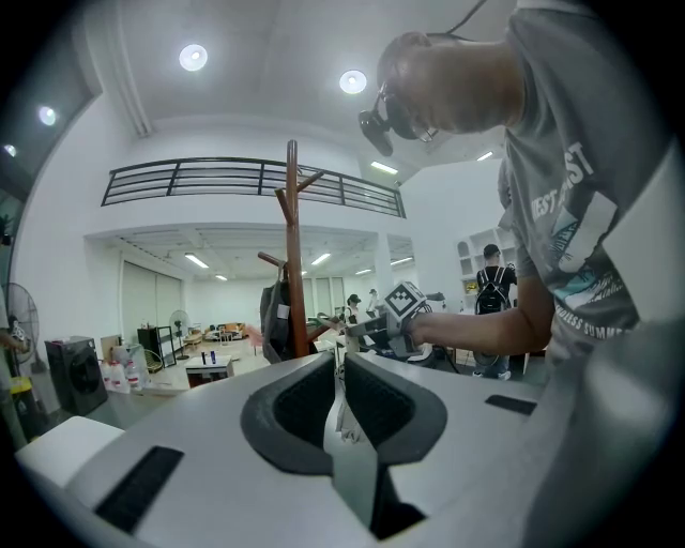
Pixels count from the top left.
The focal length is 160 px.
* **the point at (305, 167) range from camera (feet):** 8.7
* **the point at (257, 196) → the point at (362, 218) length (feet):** 5.8
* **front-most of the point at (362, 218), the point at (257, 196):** point at (257, 196)
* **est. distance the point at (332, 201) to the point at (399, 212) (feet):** 5.4
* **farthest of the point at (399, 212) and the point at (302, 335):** point at (399, 212)
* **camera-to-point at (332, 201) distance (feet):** 9.1
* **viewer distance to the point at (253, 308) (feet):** 17.8
